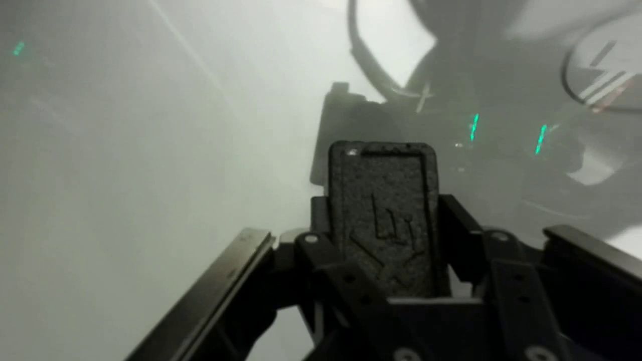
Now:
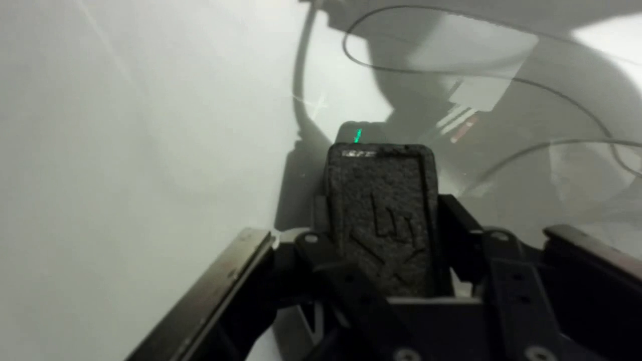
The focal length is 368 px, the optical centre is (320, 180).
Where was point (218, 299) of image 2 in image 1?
on the gripper
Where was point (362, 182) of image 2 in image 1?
moved
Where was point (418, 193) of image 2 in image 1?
moved
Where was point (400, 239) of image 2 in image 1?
moved
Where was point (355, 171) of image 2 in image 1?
moved
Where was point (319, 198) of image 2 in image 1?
on the gripper
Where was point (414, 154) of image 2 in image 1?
moved
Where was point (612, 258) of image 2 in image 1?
on the gripper
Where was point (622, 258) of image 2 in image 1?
on the gripper
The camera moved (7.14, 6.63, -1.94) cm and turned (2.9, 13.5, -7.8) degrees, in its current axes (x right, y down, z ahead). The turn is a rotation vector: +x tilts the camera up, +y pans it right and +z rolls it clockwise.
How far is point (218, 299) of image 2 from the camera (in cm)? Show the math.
In image 1: it moves with the camera, so can't triangulate
Estimated depth: about 9.3 cm
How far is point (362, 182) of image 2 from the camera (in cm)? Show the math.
In image 1: it moved, so can't triangulate
Estimated depth: about 15.9 cm
